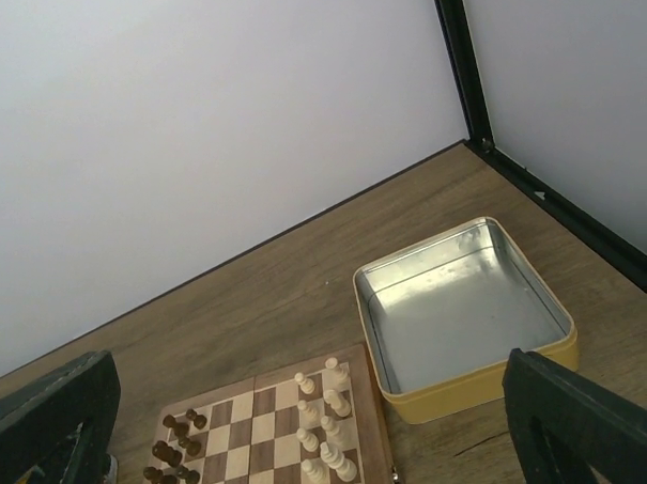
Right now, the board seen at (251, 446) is 16.1 in from the gripper tips.
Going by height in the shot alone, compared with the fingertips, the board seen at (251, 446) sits lower.
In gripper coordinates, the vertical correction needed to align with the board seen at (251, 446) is 13.1 in down.
